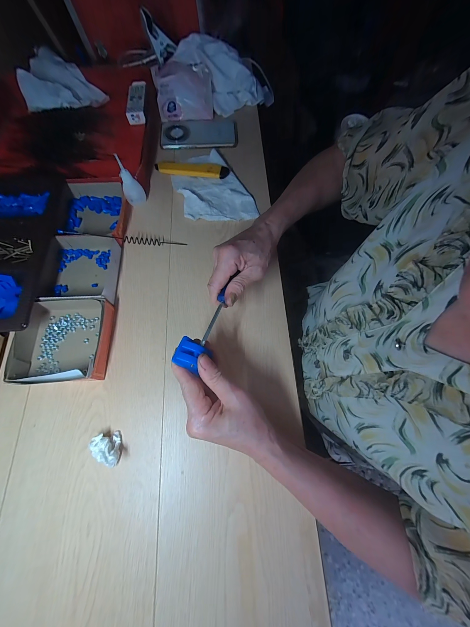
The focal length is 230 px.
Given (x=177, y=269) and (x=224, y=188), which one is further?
(x=224, y=188)

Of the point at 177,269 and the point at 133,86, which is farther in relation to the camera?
the point at 133,86

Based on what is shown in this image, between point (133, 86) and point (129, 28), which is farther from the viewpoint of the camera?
point (129, 28)

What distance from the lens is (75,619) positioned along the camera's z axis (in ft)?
0.84

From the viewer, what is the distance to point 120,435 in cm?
31.9

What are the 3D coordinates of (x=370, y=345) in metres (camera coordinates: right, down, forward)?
(0.143, 0.034, 0.246)

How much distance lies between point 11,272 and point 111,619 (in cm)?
46.1

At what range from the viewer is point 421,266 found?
205 mm

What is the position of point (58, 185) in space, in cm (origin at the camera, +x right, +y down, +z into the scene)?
(-34.9, -25.2, 46.0)

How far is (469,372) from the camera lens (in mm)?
173

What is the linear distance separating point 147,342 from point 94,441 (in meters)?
0.14

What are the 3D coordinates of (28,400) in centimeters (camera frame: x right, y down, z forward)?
(-29.5, 12.5, 33.3)

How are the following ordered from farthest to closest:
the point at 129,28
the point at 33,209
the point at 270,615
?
the point at 129,28 > the point at 33,209 > the point at 270,615

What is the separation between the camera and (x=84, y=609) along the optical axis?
260mm

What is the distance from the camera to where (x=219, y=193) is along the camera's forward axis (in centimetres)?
46.4

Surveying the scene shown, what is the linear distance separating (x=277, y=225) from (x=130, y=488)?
0.40 meters

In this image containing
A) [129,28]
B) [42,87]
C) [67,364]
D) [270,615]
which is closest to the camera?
[270,615]

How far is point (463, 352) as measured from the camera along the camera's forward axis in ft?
0.59

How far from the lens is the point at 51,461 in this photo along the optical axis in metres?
0.31

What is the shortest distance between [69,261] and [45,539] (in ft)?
1.28

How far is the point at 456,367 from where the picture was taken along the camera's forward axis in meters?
0.18

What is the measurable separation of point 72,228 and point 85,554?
492mm

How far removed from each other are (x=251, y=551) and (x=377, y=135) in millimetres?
548
